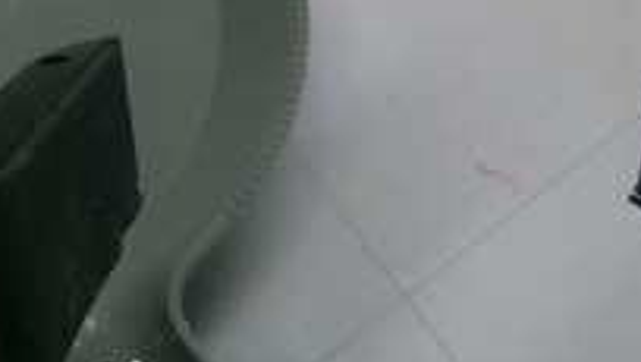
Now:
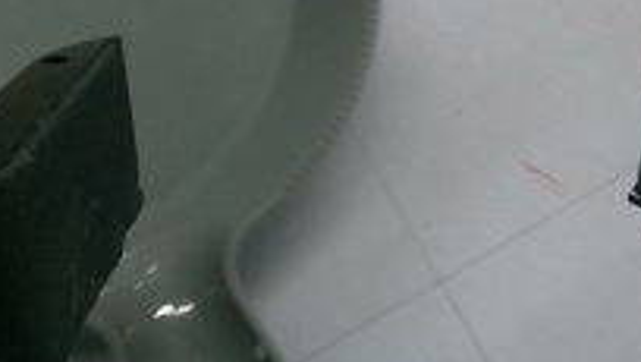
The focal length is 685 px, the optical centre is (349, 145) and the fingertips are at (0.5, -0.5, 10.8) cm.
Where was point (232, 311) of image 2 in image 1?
[183, 357]
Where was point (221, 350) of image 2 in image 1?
out of view
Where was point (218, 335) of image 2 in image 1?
out of view
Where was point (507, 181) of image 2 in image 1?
[461, 184]
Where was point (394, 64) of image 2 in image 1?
[330, 78]
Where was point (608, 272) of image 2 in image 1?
[576, 267]
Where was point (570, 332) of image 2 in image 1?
[546, 334]
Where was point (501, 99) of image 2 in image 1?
[444, 102]
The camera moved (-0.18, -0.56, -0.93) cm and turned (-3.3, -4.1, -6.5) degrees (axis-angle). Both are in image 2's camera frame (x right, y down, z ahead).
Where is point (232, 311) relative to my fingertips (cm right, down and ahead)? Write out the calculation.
Same point in image 1: (183, 357)
Lens distortion: small
Corrected for the turn = (183, 357) rotated by (3.3, 4.1, 6.5) degrees = (216, 295)
Disparity in x = 216 − 232 = -16 px
Pixels from centre = 216 − 349 = -133 px
Depth = (focal length × move right − pixels from centre × move ahead) ÷ disparity = (685 × (-0.18) − (-133) × (-0.93)) ÷ (-16) = (-123.3 − 123.69) ÷ (-16) = -246.99 ÷ (-16) = 15.4 cm
Right of the camera = (x − centre x) × depth ÷ focal length = (232 − 349) × 15.4 ÷ 685 = -2.6 cm
Down from the camera = (y − centre y) × depth ÷ focal length = (311 − 145) × 15.4 ÷ 685 = 3.7 cm
Offset = (right, down, depth) − fingertips = (-2.6, 3.7, 15.4) − (0.5, -0.5, 10.8) = (-3.1, 4.2, 4.6) cm
Between the fingers? no
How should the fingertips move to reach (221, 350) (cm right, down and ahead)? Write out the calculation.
Same point in image 1: out of view, so can't triangulate
Estimated depth ≈ 15.8 cm
Right of the camera = (x − centre x) × depth ÷ focal length = (221 − 349) × 15.8 ÷ 685 = -3.0 cm
Down from the camera = (y − centre y) × depth ÷ focal length = (350 − 145) × 15.8 ÷ 685 = 4.7 cm
Offset = (right, down, depth) − fingertips = (-3.0, 4.7, 15.8) − (0.5, -0.5, 10.8) = (-3.5, 5.2, 5.0) cm
Between the fingers? no
